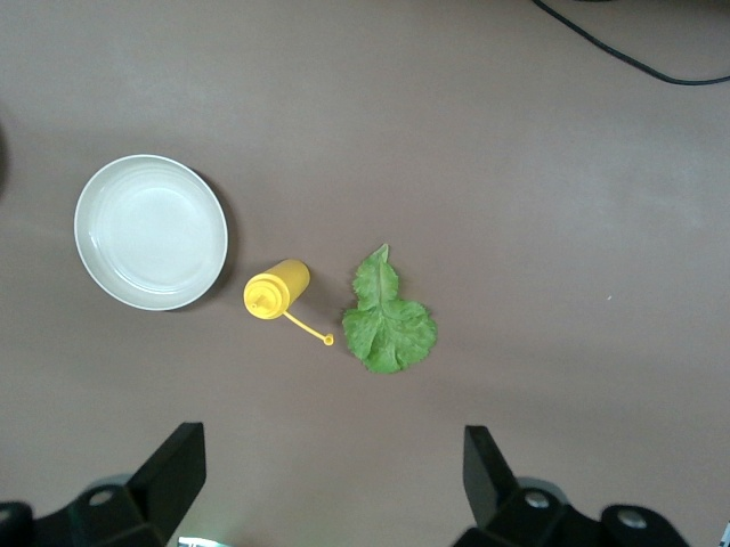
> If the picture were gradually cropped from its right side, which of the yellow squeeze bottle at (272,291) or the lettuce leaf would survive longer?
the yellow squeeze bottle
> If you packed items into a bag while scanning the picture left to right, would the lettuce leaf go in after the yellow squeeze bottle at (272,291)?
yes
